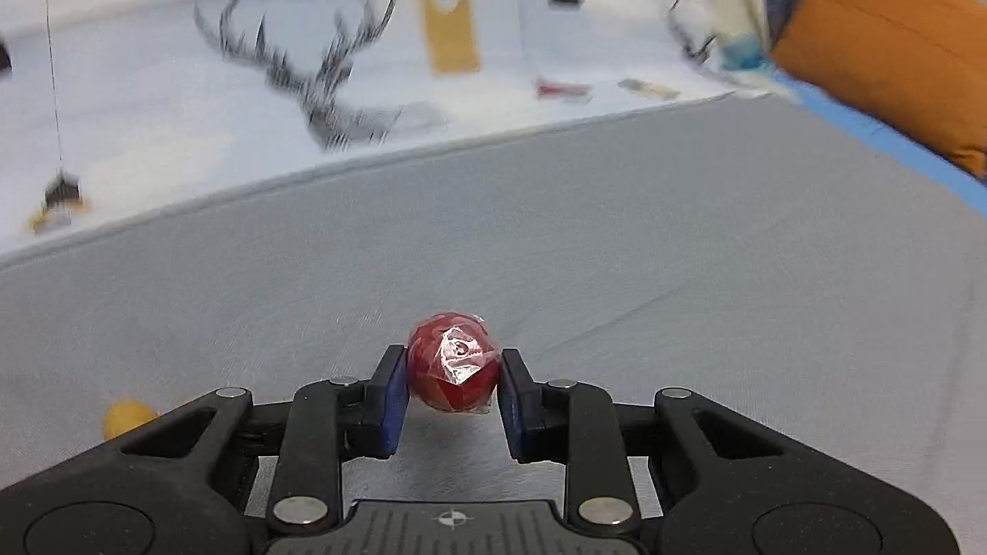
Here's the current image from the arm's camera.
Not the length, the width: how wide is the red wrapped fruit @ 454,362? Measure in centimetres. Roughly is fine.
The breadth of the red wrapped fruit @ 454,362 is about 2 centimetres.
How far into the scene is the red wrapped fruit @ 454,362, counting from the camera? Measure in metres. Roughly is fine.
Along the camera's viewing axis, the red wrapped fruit @ 454,362 is 0.13 metres out.
